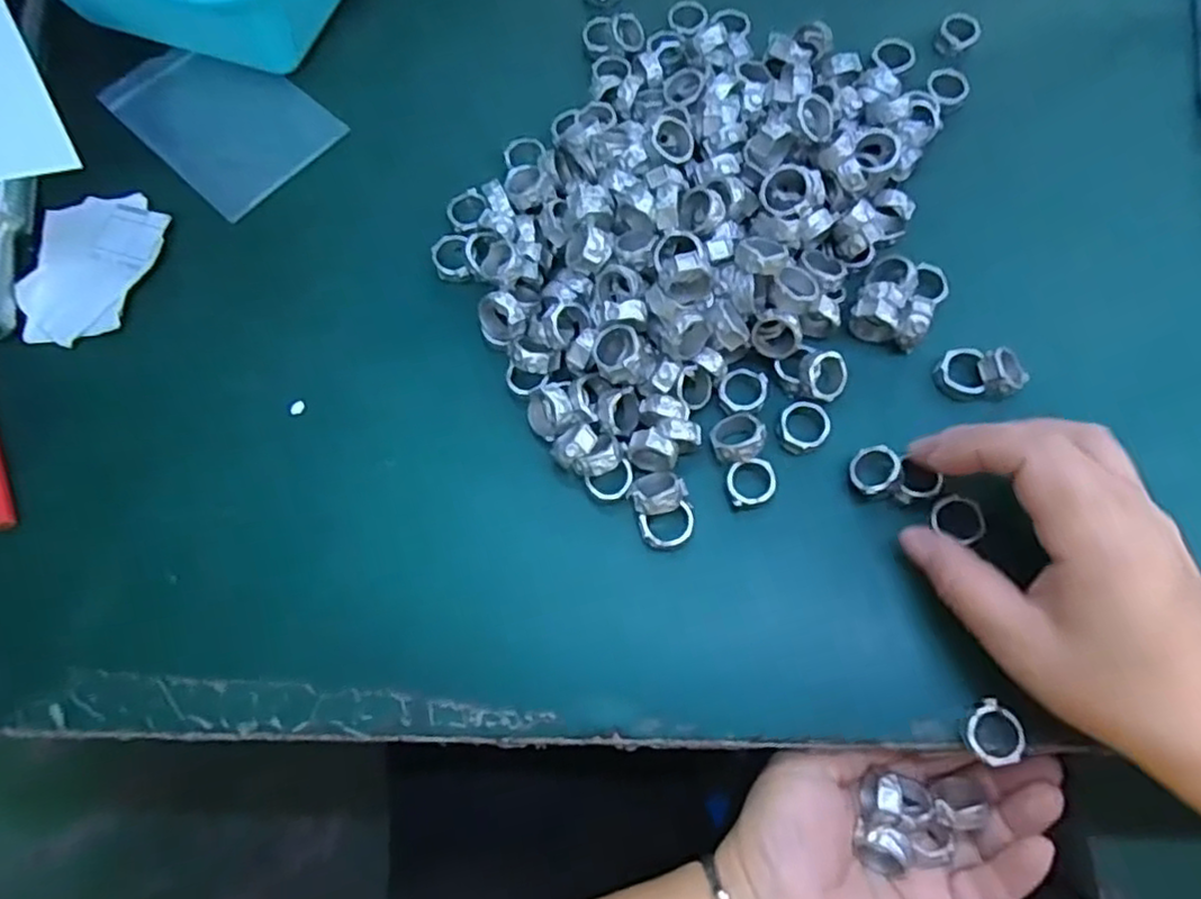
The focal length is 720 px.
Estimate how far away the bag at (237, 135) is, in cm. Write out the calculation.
Edges: (149, 59), (284, 184)
True span ≈ 10.0 cm
Apparent span = √((284 − 149)² + (184 − 59)²) = 184 px
Distance from the camera = focal length × true span / apparent span = 720 × 10.0 / 184 = 39.1 cm
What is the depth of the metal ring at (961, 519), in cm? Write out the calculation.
Edges: (932, 505), (986, 532)
True span ≈ 2.5 cm
Apparent span = √((986 − 932)² + (532 − 505)²) = 60 px
Distance from the camera = focal length × true span / apparent span = 720 × 2.5 / 60 = 30.0 cm
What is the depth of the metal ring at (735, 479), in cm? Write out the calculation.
Edges: (724, 483), (777, 483)
True span ≈ 2.2 cm
Apparent span = 777 − 724 = 53 px
Distance from the camera = focal length × true span / apparent span = 720 × 2.2 / 53 = 29.9 cm
